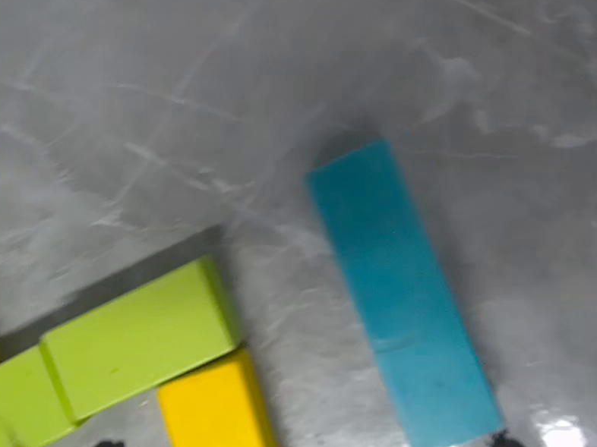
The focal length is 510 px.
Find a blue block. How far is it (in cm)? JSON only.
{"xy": [423, 350], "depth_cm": 15.7}
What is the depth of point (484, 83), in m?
0.169
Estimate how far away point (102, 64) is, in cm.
18.8
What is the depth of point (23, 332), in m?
0.191
